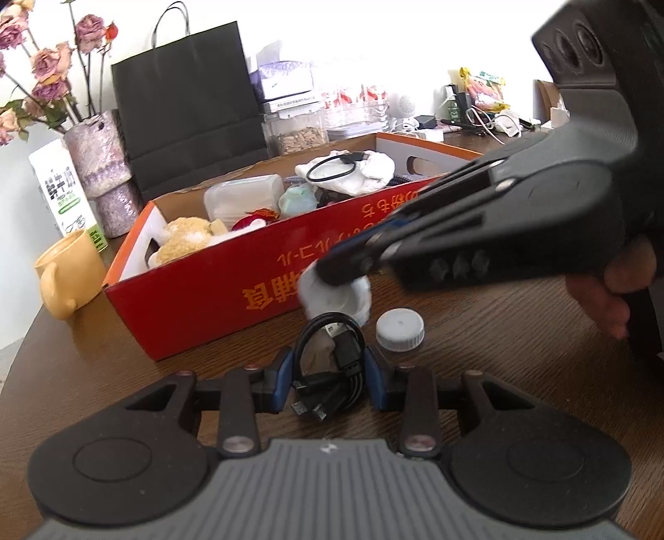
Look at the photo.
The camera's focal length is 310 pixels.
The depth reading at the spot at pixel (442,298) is 0.21 m.
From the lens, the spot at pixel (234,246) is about 0.18 m away.
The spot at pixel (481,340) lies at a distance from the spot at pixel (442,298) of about 0.05 m.
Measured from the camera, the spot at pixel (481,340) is 0.17 m away.
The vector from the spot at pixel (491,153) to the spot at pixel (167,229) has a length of 0.26 m.
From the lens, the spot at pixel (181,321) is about 0.19 m away.
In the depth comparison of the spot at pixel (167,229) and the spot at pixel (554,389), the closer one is the spot at pixel (554,389).
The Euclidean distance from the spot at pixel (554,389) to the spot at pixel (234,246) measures 0.20 m.
